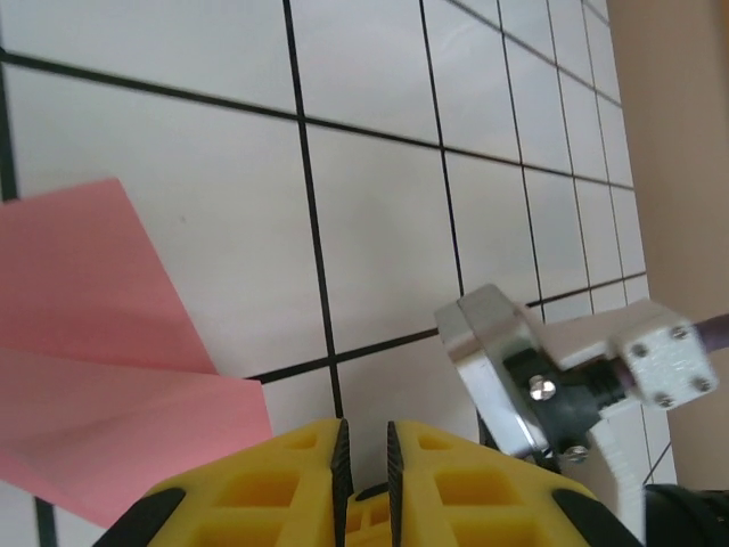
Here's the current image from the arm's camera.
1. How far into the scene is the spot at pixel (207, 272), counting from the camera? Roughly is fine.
0.15 m
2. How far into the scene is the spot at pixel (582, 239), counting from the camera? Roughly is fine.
0.40 m
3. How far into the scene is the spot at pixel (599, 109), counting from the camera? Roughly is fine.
0.48 m
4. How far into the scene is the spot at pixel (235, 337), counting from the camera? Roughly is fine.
0.15 m
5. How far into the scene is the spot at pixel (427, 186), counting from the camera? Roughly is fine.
0.24 m
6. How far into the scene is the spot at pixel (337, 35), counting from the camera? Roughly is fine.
0.21 m
